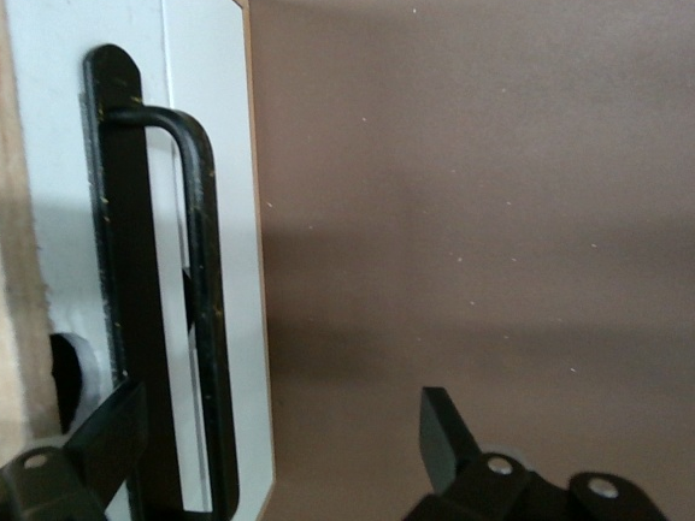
Expressed in the hand's own frame, the displacement to the black handle located at <121, 117> is 5.2 centimetres to the left, 10.2 centimetres up and 0.4 centimetres back.
